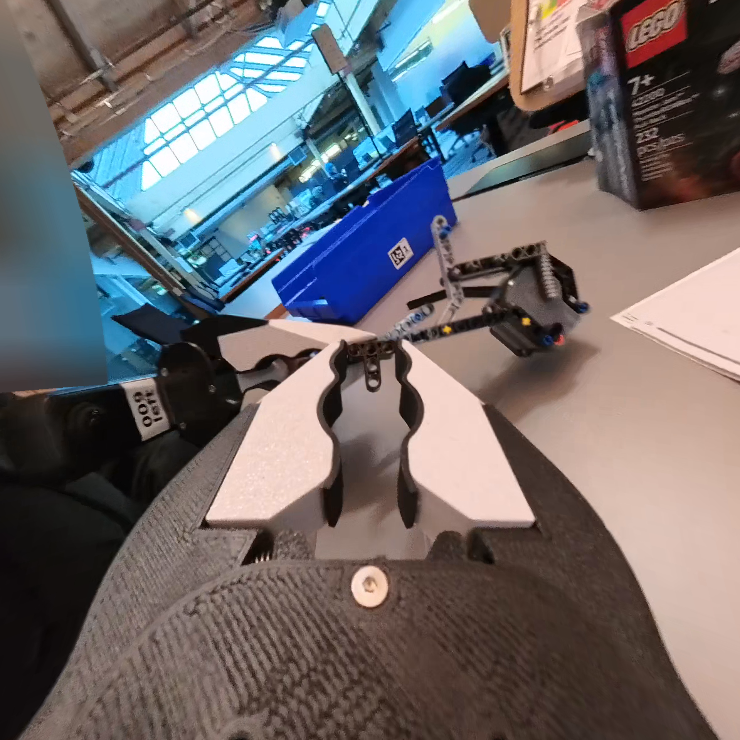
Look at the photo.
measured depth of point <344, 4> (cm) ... 480
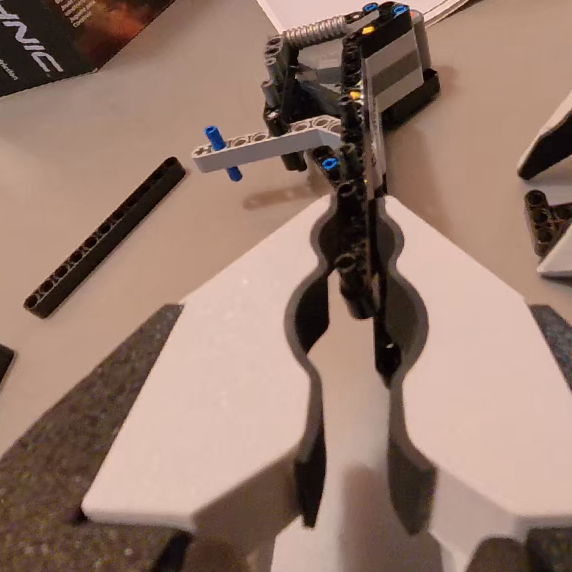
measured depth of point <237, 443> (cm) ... 7
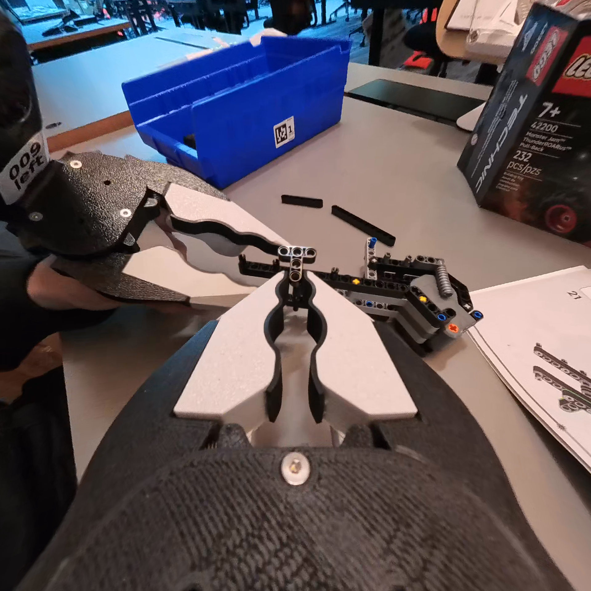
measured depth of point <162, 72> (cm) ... 39
